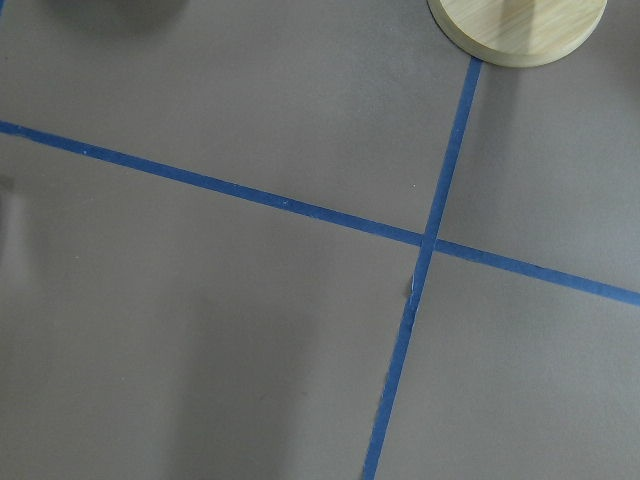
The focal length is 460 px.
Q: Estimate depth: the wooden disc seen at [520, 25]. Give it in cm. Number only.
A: 37.6
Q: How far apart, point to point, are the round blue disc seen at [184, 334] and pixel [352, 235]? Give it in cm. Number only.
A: can't see any round blue disc
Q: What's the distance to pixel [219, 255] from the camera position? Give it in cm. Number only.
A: 37.0
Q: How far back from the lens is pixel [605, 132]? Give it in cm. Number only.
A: 37.7
